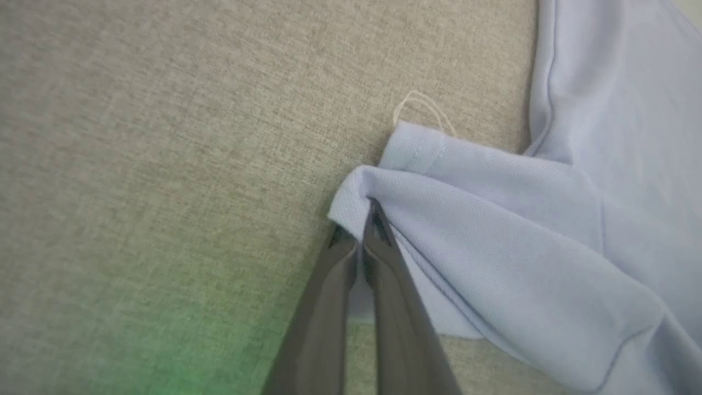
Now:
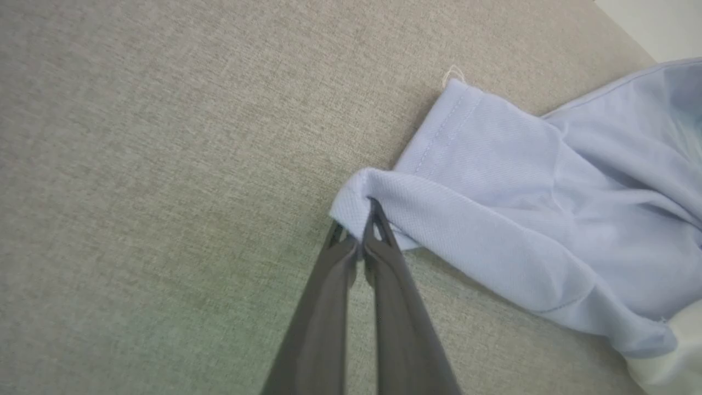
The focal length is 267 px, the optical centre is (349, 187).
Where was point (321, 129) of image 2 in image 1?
[256, 192]
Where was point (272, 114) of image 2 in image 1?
[179, 177]
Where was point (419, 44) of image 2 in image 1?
[406, 45]
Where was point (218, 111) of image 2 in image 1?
[96, 180]
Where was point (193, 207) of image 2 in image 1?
[69, 328]
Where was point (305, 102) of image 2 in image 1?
[231, 152]
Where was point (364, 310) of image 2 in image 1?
out of view
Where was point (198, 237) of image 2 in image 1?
[80, 368]
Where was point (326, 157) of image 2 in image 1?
[263, 233]
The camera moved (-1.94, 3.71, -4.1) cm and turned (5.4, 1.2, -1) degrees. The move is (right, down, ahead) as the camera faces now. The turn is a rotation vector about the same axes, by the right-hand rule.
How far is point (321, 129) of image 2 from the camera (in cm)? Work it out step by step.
In image 1: (256, 192)
Lens distortion: small
With the camera's turn undone = (256, 192) rotated by (-5.4, -1.2, 1) degrees = (249, 216)
Shift in y = 216 - 129 = 87 px
Pixels from centre = 216 - 187 = 29 px
Depth = (focal length · move down - pixels from centre · move ahead) / shift = (267 · 3.71 - 29 · (-4.1)) / 87 = (990.57 - (-118.9)) / 87 = 1109.47 / 87 = 12.8 cm
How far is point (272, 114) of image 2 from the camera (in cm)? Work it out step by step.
In image 1: (179, 177)
Lens distortion: small
With the camera's turn undone = (179, 177) rotated by (-5.4, -1.2, 1) degrees = (171, 199)
Shift in x = 171 - 272 = -101 px
Pixels from centre = 171 - 349 = -178 px
Depth = (focal length · move right - pixels from centre · move ahead) / shift = (267 · (-1.94) - (-178) · (-4.1)) / (-101) = (-517.98 - 729.8) / (-101) = -1247.78 / (-101) = 12.4 cm
